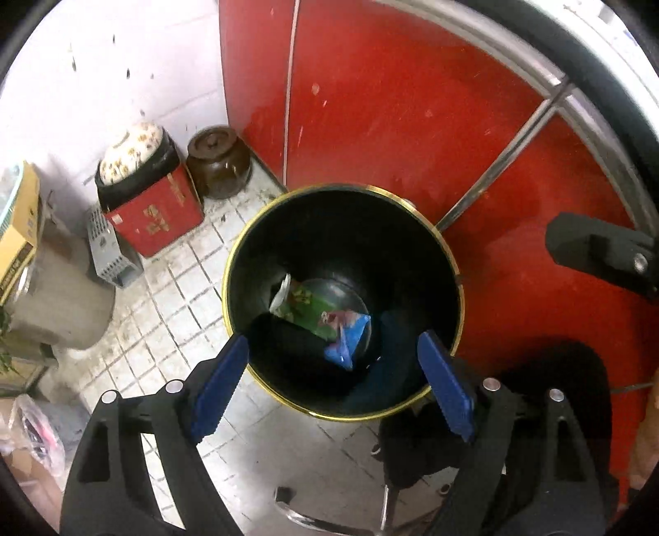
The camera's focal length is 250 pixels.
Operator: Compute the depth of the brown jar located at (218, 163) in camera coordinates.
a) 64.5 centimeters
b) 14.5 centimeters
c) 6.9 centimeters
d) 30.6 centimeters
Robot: a
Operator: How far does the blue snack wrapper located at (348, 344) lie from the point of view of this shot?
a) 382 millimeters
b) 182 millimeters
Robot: a
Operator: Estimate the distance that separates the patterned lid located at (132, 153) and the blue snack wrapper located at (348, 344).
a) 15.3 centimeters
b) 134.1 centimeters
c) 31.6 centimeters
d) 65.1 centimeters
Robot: d
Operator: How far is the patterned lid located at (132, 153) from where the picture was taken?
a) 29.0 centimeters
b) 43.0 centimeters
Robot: b
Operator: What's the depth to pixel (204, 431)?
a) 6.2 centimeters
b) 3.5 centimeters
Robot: a
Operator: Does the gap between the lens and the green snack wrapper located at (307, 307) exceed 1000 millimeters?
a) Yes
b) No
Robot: b
